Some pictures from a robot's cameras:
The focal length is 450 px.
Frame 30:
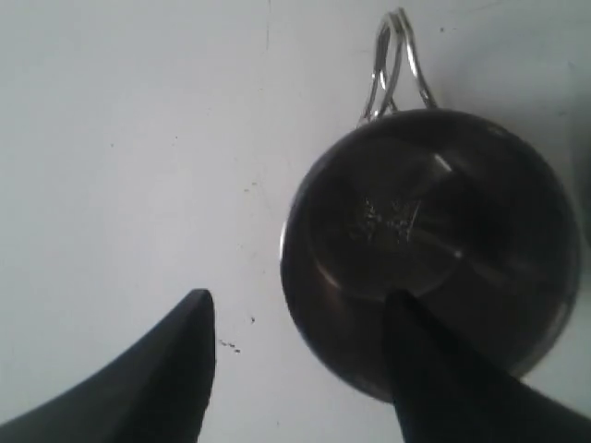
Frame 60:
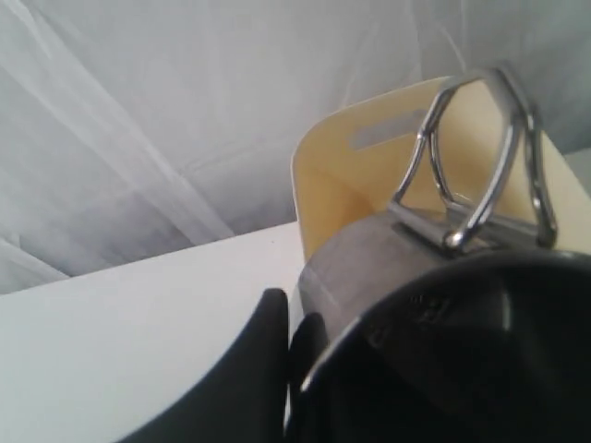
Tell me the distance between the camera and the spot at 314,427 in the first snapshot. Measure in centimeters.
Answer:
21.8 centimetres
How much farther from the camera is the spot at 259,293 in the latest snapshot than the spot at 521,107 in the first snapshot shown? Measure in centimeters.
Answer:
27.1 centimetres
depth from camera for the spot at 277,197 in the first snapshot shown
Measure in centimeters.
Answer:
21.3 centimetres
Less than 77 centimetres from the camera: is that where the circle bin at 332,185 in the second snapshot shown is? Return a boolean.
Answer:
True
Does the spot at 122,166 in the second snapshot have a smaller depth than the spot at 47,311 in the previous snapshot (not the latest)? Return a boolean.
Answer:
False
